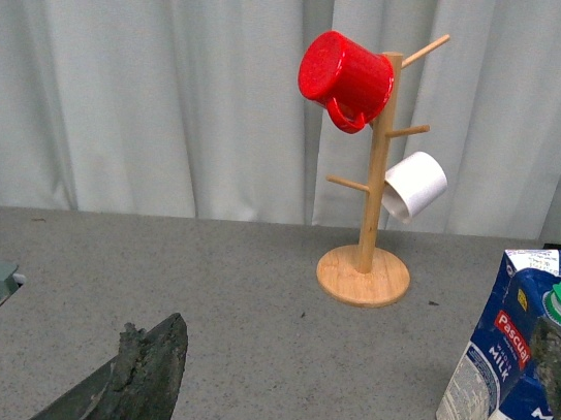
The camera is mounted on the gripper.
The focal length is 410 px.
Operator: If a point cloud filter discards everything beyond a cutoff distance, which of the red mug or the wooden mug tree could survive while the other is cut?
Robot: The red mug.
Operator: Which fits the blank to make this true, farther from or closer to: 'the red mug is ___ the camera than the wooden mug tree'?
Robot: Closer to.
